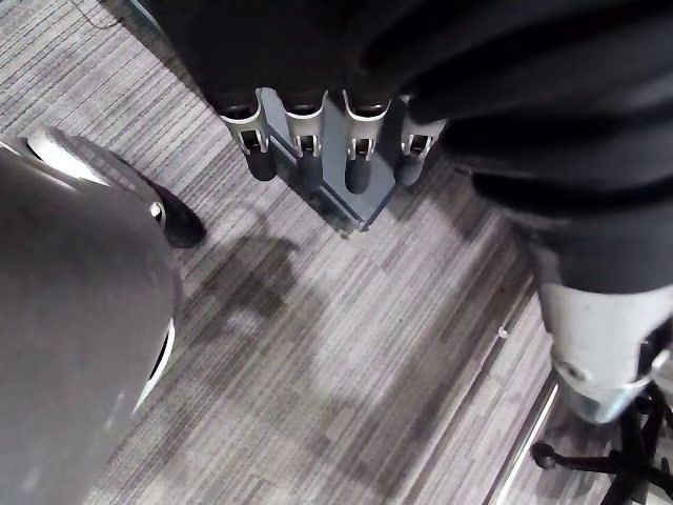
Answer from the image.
i need the depth for point 387,429
(A) 0.465 metres
(B) 0.664 metres
(C) 1.359 metres
(D) 0.950 metres
(B) 0.664 metres
i need the depth for the carpeted floor seen at 315,337
(A) 0.607 metres
(B) 3.970 metres
(C) 1.135 metres
(D) 2.123 metres
(A) 0.607 metres
i need the depth for point 246,369
(A) 0.321 metres
(B) 0.104 metres
(C) 0.562 metres
(D) 0.183 metres
(C) 0.562 metres
i need the depth for point 209,326
(A) 1.132 metres
(B) 0.541 metres
(B) 0.541 metres
i need the depth for point 66,32
(A) 0.465 metres
(B) 0.967 metres
(A) 0.465 metres
i need the depth for point 405,66
(A) 0.065 metres
(B) 0.133 metres
(C) 0.093 metres
(D) 0.045 metres
(A) 0.065 metres
How far does point 327,368 lie from the point of view of this shot?
(A) 0.615 metres
(B) 0.956 metres
(C) 0.255 metres
(D) 0.396 metres
(A) 0.615 metres
